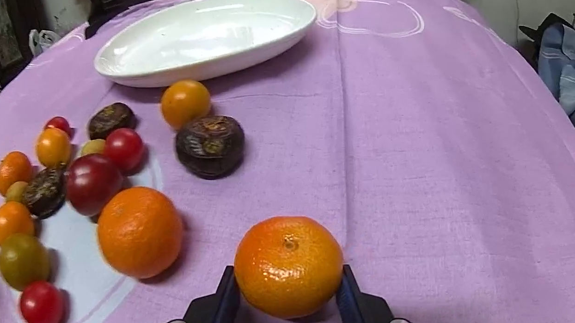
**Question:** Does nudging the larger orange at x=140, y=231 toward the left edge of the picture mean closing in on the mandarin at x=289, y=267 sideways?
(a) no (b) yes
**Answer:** a

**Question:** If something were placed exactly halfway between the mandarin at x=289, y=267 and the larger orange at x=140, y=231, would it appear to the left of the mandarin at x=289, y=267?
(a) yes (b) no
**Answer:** a

